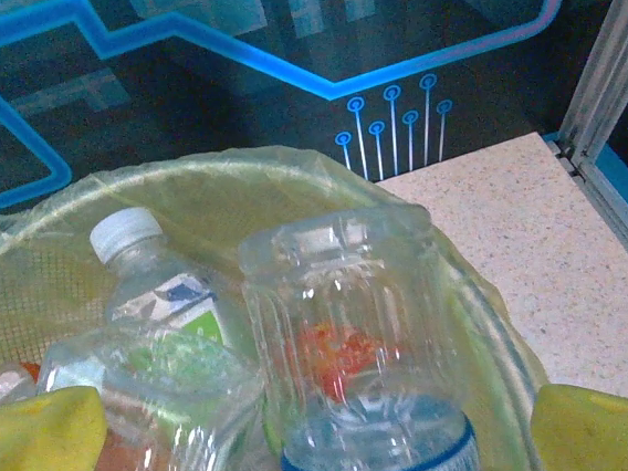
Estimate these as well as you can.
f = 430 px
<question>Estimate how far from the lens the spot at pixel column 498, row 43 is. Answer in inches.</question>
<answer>16.0 in</answer>
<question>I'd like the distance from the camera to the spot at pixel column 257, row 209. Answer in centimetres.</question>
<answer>21.4 cm</answer>
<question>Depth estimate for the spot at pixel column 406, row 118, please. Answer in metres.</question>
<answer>0.457 m</answer>
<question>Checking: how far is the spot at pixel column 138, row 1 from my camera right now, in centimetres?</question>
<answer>30.6 cm</answer>
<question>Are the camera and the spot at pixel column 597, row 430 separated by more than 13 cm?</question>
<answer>nope</answer>
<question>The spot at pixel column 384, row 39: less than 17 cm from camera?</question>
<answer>nope</answer>
